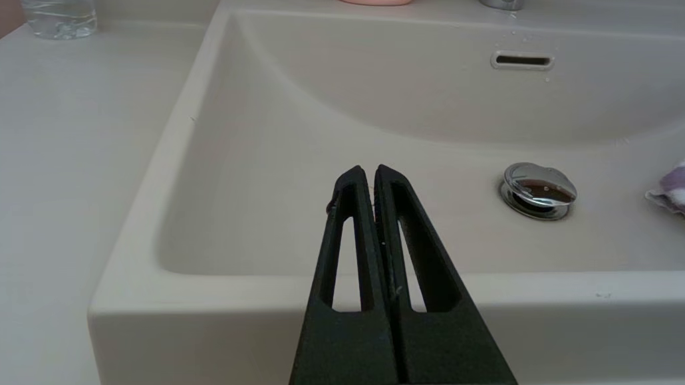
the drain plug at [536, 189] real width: 6 cm.
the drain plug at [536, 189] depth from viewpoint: 39 cm.
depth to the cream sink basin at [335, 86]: 42 cm.
